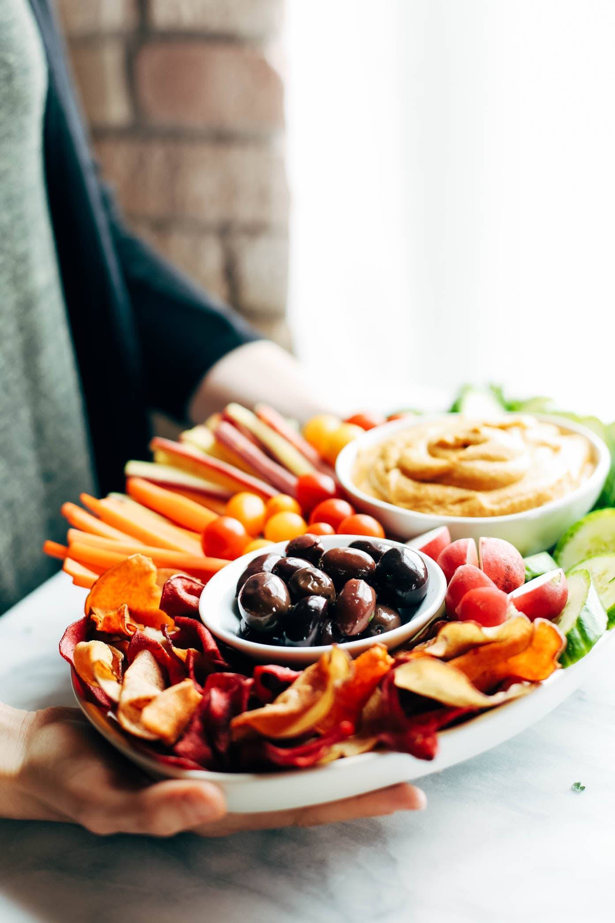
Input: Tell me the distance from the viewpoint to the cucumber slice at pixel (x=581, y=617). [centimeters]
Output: 50.8 cm.
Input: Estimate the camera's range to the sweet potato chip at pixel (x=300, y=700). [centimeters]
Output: 45.7 cm.
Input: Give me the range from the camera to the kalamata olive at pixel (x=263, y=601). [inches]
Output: 20.0 in.
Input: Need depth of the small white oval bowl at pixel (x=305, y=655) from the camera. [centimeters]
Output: 50.0 cm.
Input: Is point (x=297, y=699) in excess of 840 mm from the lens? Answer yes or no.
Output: No.
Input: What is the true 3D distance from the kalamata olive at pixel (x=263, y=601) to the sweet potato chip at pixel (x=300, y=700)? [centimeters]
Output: 6.2 cm.
